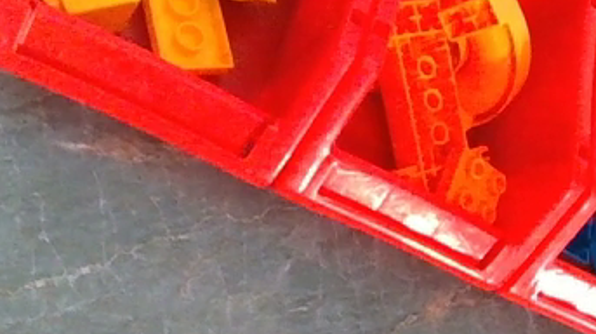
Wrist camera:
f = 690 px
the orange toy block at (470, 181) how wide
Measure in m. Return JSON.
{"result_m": 0.030}

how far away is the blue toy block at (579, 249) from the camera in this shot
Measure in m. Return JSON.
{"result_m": 0.369}

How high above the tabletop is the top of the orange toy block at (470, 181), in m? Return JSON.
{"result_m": 0.043}

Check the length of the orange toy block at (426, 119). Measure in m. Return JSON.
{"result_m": 0.067}

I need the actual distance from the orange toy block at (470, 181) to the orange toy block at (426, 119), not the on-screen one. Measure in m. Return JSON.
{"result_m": 0.036}

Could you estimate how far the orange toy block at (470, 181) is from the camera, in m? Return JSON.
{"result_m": 0.321}

